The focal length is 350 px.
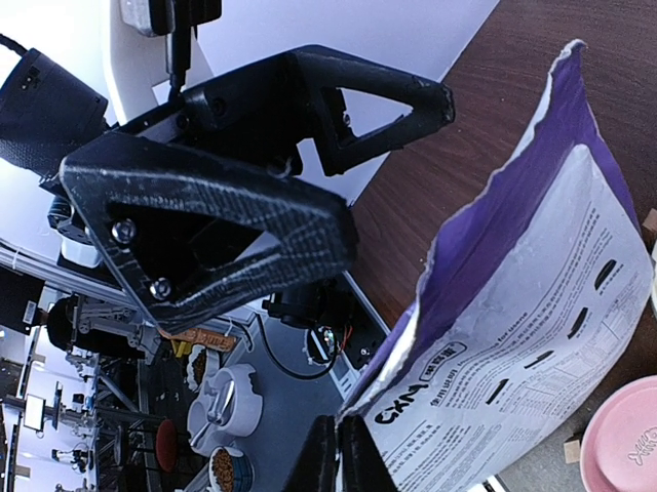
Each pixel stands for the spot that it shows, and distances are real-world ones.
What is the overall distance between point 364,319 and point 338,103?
40.1 centimetres

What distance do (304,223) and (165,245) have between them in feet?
0.17

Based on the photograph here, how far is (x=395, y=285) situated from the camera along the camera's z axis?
503 mm

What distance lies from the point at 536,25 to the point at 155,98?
60.0 centimetres

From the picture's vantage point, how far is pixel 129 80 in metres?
0.11

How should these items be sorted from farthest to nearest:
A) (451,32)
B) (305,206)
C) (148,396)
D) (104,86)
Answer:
(148,396) > (451,32) > (104,86) > (305,206)

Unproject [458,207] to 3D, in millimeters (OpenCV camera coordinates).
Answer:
(173, -50, 461)

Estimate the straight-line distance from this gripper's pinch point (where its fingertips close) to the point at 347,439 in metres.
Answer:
0.02

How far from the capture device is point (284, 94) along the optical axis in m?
0.15

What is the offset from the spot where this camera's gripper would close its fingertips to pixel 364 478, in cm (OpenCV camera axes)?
(0.5, -0.6, -3.1)

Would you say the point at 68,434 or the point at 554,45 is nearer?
the point at 554,45

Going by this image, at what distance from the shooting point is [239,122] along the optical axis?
0.14m

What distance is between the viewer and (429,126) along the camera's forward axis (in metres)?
0.13

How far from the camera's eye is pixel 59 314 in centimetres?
255.1

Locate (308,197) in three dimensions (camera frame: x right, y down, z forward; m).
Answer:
(-0.005, -0.009, 0.064)

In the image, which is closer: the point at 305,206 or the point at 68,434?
the point at 305,206

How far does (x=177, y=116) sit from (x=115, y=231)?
0.06 metres

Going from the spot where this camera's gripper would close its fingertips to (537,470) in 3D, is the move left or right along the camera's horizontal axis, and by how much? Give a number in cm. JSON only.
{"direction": "right", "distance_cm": 20.9}

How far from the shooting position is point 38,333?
2.77m

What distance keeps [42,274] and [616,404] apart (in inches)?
33.09

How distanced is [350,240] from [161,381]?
3.98 metres

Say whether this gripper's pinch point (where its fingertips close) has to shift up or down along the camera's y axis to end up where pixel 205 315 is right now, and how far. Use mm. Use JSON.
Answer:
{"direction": "up", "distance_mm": 33}

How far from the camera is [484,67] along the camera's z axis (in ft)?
1.64

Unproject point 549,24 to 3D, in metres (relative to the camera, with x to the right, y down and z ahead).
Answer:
(0.353, -0.359, 0.414)

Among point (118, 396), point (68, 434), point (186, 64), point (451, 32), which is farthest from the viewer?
point (118, 396)

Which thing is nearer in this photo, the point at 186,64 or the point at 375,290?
the point at 186,64

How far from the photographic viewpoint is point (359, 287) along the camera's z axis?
21.95 inches
